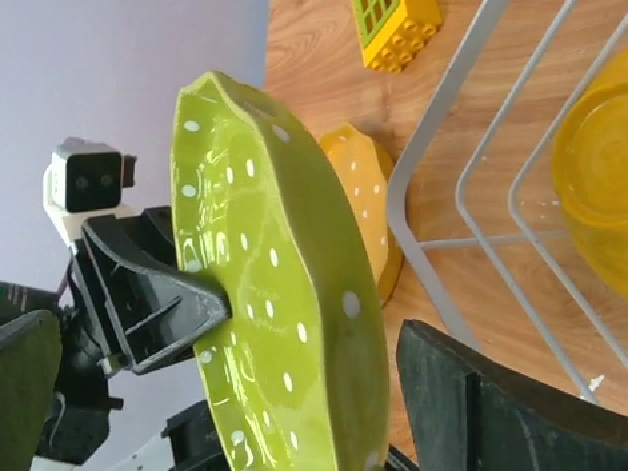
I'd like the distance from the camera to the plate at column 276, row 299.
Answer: ~0.241 m
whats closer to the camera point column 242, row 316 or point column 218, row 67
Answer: Point column 242, row 316
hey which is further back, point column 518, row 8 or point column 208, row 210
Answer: Point column 518, row 8
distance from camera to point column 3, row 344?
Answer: ~0.109 m
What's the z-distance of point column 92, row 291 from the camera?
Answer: ~0.338 m
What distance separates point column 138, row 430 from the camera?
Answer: ~0.836 m
